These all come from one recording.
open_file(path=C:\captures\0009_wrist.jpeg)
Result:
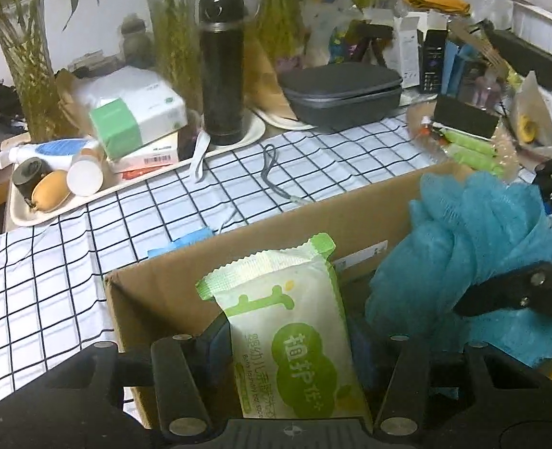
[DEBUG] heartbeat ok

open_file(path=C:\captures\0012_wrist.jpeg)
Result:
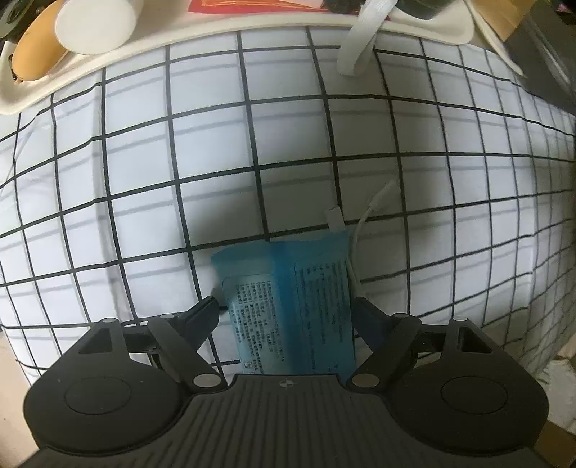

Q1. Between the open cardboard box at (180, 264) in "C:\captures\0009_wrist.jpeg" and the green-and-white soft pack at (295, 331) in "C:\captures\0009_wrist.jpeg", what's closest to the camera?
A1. green-and-white soft pack

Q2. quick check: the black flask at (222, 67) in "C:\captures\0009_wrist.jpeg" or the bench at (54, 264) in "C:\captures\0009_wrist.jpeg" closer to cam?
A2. bench

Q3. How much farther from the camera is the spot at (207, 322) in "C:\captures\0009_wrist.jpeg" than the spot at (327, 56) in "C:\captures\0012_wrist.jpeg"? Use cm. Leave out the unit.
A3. 8.4

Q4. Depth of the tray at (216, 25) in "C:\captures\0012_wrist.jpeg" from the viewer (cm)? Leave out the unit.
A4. 12.2

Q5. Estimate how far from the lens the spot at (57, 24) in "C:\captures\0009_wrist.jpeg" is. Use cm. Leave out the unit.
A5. 79.8

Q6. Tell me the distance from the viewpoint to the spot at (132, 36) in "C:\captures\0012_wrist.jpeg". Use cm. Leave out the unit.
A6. 11.0

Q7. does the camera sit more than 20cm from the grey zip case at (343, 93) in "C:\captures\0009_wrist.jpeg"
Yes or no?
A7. yes

